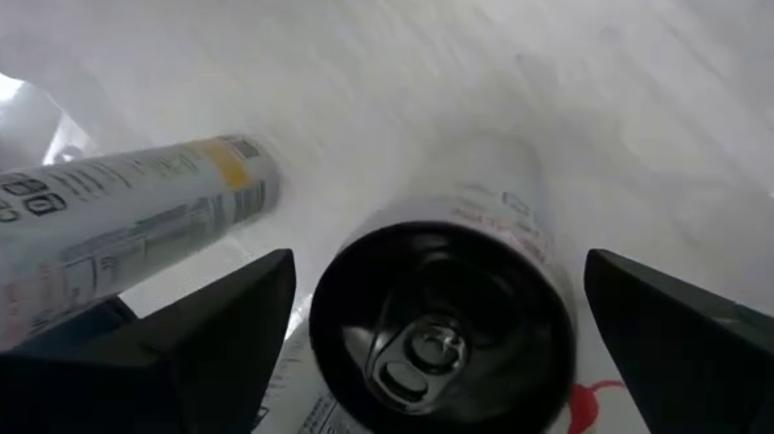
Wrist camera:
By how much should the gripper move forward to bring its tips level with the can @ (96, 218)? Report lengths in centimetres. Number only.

4.5

